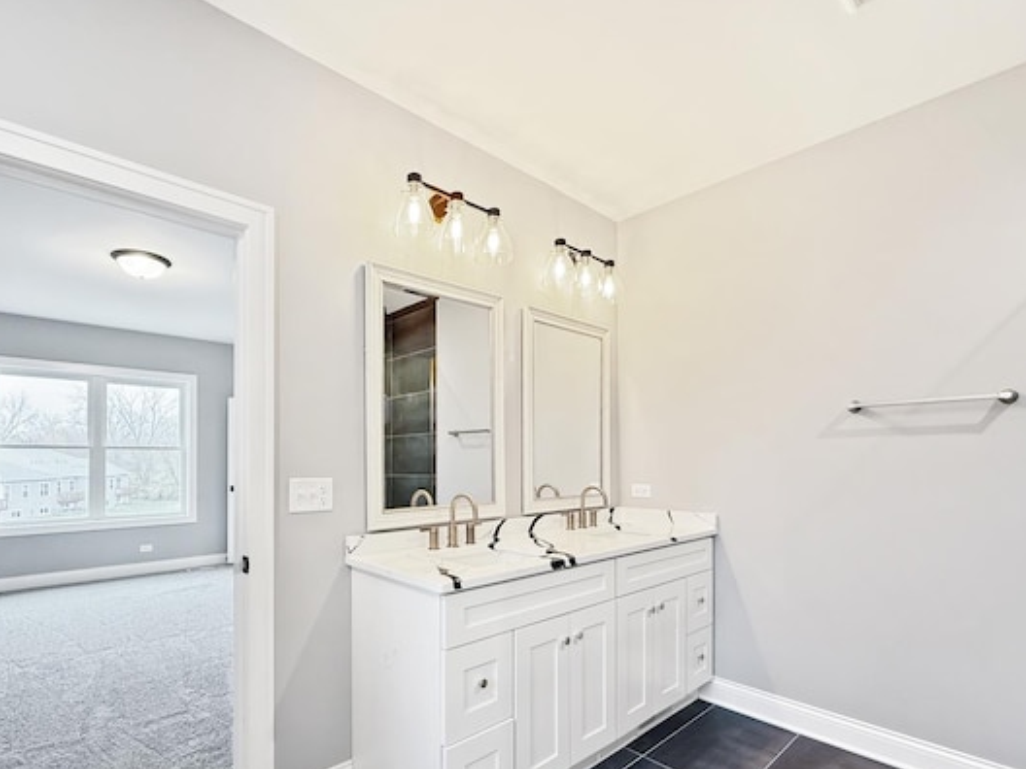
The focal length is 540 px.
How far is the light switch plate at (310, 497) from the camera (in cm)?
188.9
